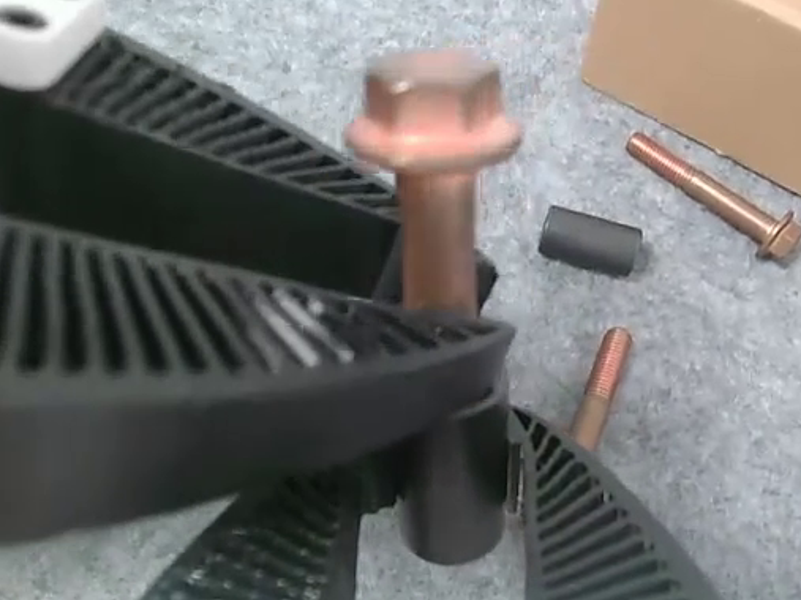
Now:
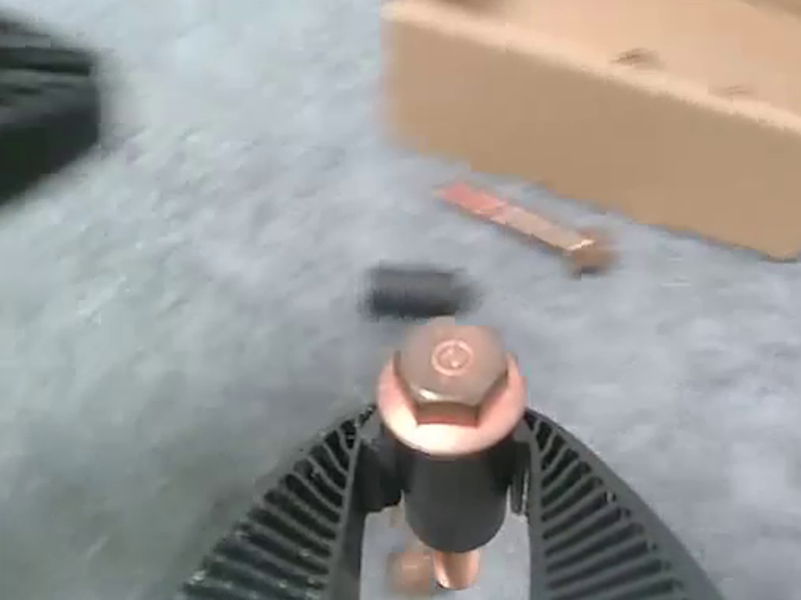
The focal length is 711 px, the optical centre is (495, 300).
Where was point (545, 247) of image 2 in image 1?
[731, 222]
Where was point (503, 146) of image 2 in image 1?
[707, 106]
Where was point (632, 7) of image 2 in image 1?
out of view
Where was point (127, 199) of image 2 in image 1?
[319, 95]
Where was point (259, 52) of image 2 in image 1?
out of view
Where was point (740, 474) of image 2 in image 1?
out of view
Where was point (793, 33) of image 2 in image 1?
out of view
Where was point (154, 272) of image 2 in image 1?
hidden
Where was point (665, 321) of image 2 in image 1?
out of view
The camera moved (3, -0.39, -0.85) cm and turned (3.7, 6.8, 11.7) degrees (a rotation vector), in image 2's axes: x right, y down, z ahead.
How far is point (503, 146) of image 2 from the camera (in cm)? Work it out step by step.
In image 1: (707, 106)
Lens distortion: small
Corrected for the turn = (707, 106) rotated by (-3.7, -6.8, -11.7) degrees = (579, 130)
Disparity in x = 579 - 503 = 76 px
Pixels from centre = 579 - 495 = 84 px
Depth = (focal length * move right - pixels from centre * move ahead) / disparity = (711 * 3 - 84 * (-0.85)) / 76 = (2133 - (-71.4)) / 76 = 2204.4 / 76 = 29.0 cm
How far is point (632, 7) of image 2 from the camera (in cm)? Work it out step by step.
In image 1: out of view, so can't triangulate
Estimated depth: about 38.7 cm
